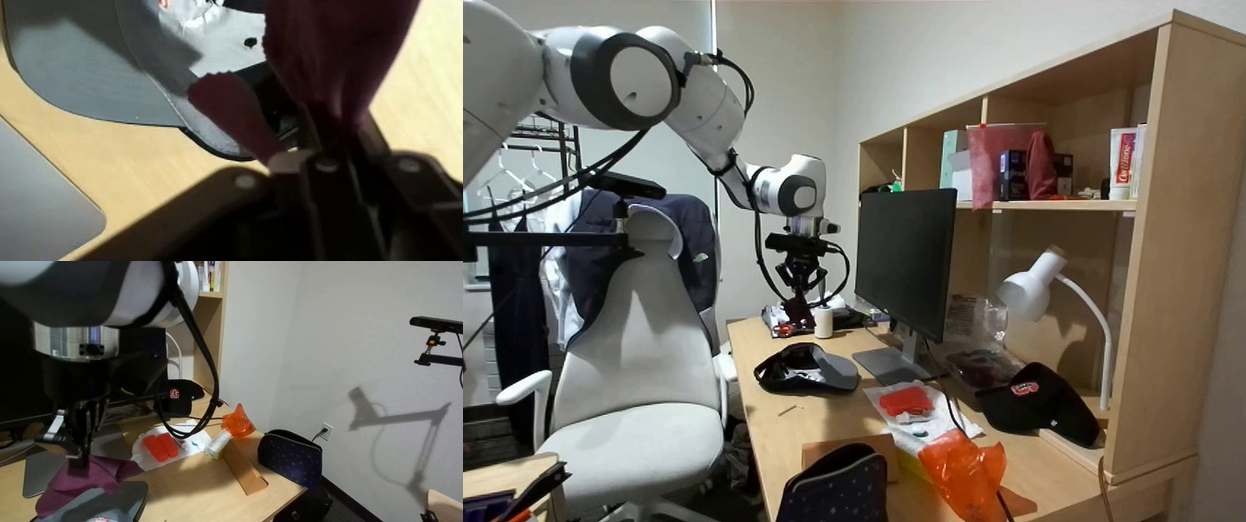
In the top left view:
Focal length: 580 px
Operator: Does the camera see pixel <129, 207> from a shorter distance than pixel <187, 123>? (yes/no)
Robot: no
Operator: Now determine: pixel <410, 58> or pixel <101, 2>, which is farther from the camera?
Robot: pixel <410, 58>
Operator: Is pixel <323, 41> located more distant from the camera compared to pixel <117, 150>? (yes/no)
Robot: no
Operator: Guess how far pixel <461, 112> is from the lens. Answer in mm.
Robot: 453 mm
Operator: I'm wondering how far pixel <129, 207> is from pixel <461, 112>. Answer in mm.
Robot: 271 mm
